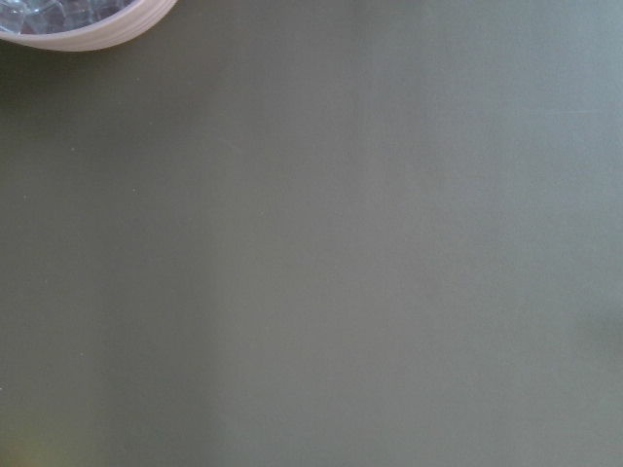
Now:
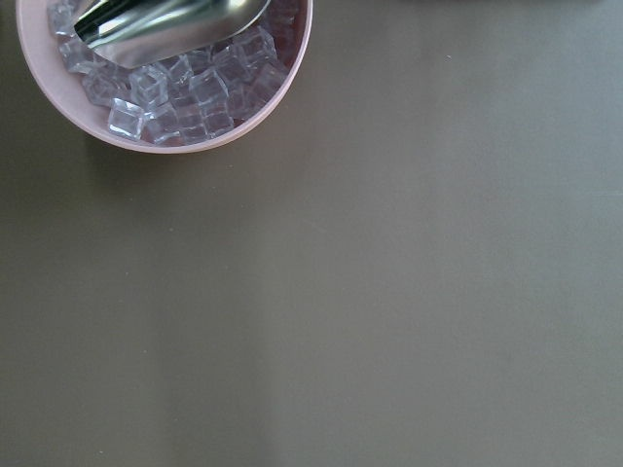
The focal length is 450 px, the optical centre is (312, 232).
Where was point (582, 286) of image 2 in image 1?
[513, 209]
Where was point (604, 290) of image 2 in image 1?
[535, 214]
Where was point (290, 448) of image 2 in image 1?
[205, 379]
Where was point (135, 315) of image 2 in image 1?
[35, 241]
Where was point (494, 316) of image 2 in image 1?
[420, 241]
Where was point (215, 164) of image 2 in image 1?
[120, 76]
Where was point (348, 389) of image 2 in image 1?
[266, 318]
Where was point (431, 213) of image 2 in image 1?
[356, 131]
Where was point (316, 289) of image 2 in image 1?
[233, 212]
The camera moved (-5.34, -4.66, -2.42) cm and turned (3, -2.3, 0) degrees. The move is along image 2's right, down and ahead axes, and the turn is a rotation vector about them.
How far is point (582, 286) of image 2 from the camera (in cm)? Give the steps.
In image 1: (513, 209)
Lens distortion: small
Without the rotation = (513, 209) rotated by (-3, 2.3, 0) degrees = (535, 232)
Shift in y = 232 - 286 = -54 px
Pixels from centre = 232 - 232 = 0 px
Depth = (focal length * move down - pixels from centre * move ahead) / shift = (450 * (-4.66) - 0 * (-2.42)) / (-54) = (-2097 - 0) / (-54) = -2097 / (-54) = 38.8 cm
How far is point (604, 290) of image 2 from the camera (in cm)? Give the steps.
In image 1: (535, 214)
Lens distortion: small
Without the rotation = (535, 214) rotated by (-3, 2.3, 0) degrees = (558, 237)
Shift in y = 237 - 290 = -53 px
Pixels from centre = 237 - 232 = 5 px
Depth = (focal length * move down - pixels from centre * move ahead) / shift = (450 * (-4.66) - 5 * (-2.42)) / (-53) = (-2097 - (-12.1)) / (-53) = -2084.9 / (-53) = 39.3 cm
